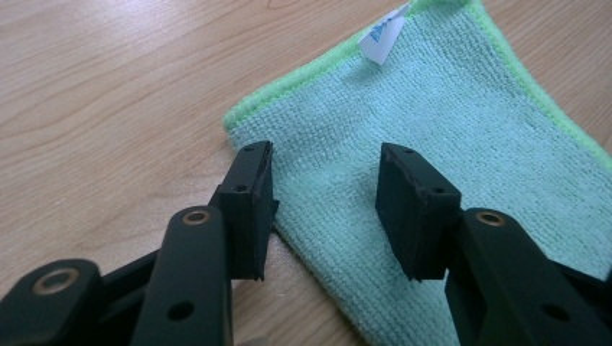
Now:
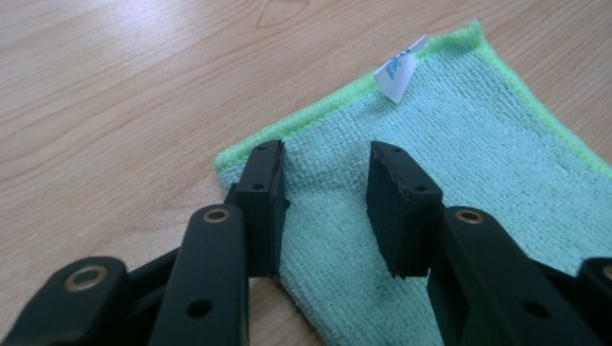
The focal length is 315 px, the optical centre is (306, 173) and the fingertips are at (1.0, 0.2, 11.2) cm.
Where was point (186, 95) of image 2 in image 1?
[202, 72]
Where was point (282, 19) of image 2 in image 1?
[292, 1]
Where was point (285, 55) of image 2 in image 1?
[294, 35]
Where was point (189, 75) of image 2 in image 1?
[203, 53]
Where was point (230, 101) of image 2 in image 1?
[243, 78]
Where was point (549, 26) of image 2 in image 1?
[545, 14]
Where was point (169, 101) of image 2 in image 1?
[185, 77]
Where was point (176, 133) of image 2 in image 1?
[193, 107]
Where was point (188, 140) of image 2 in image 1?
[205, 114]
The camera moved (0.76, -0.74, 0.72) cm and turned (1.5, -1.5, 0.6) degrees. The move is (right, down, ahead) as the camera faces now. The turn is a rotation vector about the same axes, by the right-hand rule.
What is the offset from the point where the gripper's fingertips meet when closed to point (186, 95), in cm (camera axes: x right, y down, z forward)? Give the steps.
Match in image 1: (202, 72)
Lens distortion: small
Corrected for the turn = (202, 72) rotated by (-1.5, 1.5, -0.6) degrees = (211, 83)
Parallax in x = 211 − 186 = 25 px
Pixels from centre = 211 − 306 = -95 px
Depth = (focal length × move right − pixels from centre × move ahead) / parallax = (315 × 0.76 − (-95) × 0.72) / 25 = (239.4 − (-68.4)) / 25 = 307.8 / 25 = 12.3 cm
Right of the camera = (x − centre x) × depth / focal length = (186 − 306) × 12.3 / 315 = -4.7 cm
Down from the camera = (y − centre y) × depth / focal length = (95 − 173) × 12.3 / 315 = -3.0 cm
From the fingertips = (right, down, depth) − fingertips = (-4.7, -3.0, 12.3) − (1.0, 0.2, 11.2) = (-5.7, -3.2, 1.1) cm
If I closed now, would that point be between the fingertips? no
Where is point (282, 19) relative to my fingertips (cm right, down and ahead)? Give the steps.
Match in image 1: (292, 1)
Lens distortion: small
Corrected for the turn = (292, 1) rotated by (-1.5, 1.5, -0.6) degrees = (299, 12)
Parallax in x = 299 − 282 = 17 px
Pixels from centre = 299 − 306 = -7 px
Depth = (focal length × move right − pixels from centre × move ahead) / parallax = (315 × 0.76 − (-7) × 0.72) / 17 = (239.4 − (-5.04)) / 17 = 244.44 / 17 = 14.4 cm
Right of the camera = (x − centre x) × depth / focal length = (282 − 306) × 14.4 / 315 = -1.1 cm
Down from the camera = (y − centre y) × depth / focal length = (19 − 173) × 14.4 / 315 = -7.0 cm
From the fingertips = (right, down, depth) − fingertips = (-1.1, -7.0, 14.4) − (1.0, 0.2, 11.2) = (-2.1, -7.2, 3.2) cm
If I closed now, would that point be between the fingertips? no
